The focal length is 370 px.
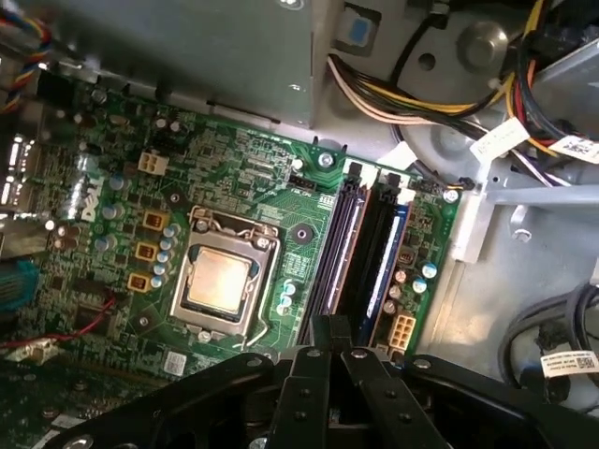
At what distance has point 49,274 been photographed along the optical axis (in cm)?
21.5

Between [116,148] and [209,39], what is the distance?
0.123 m

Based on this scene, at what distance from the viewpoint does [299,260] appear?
21.1 cm

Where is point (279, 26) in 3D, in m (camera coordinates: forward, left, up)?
(0.091, 0.005, 0.050)

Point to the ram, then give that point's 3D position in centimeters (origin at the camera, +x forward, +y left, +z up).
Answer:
(386,248), at (18.7, -4.3, -1.0)

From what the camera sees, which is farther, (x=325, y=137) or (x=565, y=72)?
(x=325, y=137)

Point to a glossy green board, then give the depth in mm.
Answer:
(123, 130), 208 mm

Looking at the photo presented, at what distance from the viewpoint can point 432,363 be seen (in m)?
0.112

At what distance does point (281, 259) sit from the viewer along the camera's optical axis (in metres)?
0.211

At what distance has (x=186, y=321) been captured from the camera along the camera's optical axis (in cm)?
21.4

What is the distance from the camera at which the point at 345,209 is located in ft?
0.664

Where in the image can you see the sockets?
(342, 248)

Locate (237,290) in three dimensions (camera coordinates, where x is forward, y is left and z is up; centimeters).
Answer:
(20.8, 3.5, -3.5)

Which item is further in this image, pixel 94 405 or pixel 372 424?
pixel 94 405

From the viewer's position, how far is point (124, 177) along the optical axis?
0.208 meters

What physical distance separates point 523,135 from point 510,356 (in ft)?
0.437

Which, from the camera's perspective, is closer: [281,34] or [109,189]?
[281,34]

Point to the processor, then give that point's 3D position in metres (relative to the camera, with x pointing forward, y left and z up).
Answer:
[217,282], at (0.208, 0.046, -0.030)

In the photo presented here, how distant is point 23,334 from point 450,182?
0.268 m

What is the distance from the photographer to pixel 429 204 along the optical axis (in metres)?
0.208

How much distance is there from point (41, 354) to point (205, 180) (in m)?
0.143
